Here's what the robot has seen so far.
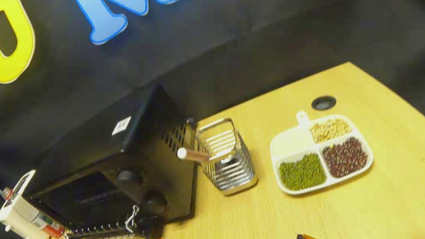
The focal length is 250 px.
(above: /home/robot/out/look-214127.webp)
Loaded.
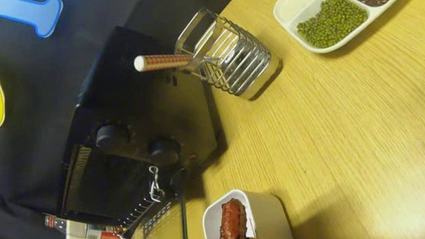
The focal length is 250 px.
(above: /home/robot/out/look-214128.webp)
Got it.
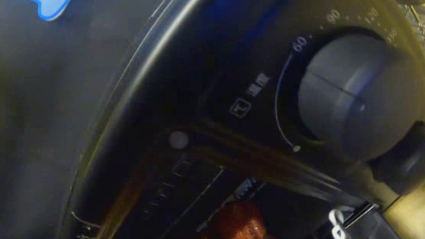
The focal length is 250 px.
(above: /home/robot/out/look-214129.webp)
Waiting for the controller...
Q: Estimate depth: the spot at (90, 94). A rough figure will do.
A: About 0.38m
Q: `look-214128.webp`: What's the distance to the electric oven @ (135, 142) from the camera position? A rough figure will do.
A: About 0.26m
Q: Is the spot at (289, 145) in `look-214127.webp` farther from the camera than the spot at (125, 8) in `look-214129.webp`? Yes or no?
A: Yes
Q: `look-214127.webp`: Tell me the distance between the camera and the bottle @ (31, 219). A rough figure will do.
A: About 0.44m
